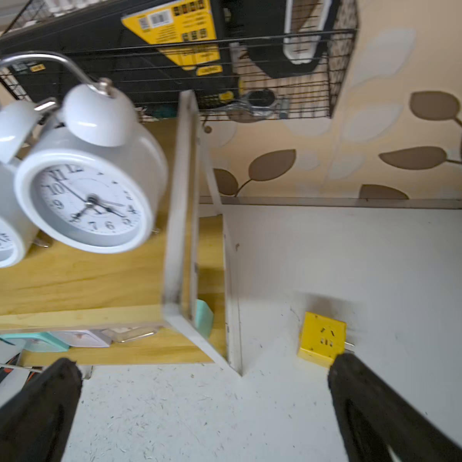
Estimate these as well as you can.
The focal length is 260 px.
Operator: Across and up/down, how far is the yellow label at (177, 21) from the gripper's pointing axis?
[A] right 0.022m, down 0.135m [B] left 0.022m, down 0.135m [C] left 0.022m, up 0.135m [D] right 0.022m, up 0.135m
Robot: C
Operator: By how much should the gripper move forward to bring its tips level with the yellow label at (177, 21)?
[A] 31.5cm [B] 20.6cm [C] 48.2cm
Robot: B
